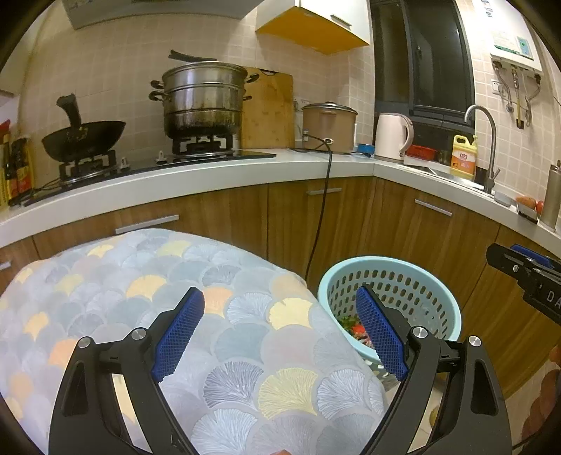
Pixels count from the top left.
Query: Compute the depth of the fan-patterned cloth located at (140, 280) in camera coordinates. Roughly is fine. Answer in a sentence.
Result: The picture puts the fan-patterned cloth located at (140, 280) at a depth of 24 cm.
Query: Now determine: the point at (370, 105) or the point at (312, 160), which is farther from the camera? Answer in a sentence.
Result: Ranking the point at (370, 105) and the point at (312, 160) by depth, the farther comes out as the point at (370, 105).
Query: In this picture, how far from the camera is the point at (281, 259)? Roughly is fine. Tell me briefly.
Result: The point at (281, 259) sits 65 cm from the camera.
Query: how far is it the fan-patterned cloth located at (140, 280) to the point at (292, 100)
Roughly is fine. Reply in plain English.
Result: Straight-line distance, the fan-patterned cloth located at (140, 280) to the point at (292, 100): 114 cm.
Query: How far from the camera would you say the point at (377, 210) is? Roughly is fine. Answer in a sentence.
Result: The estimated depth of the point at (377, 210) from the camera is 77 cm.
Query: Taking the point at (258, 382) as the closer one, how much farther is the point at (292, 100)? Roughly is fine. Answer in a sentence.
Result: How much farther the point at (292, 100) is than the point at (258, 382) from the camera: 88 cm.
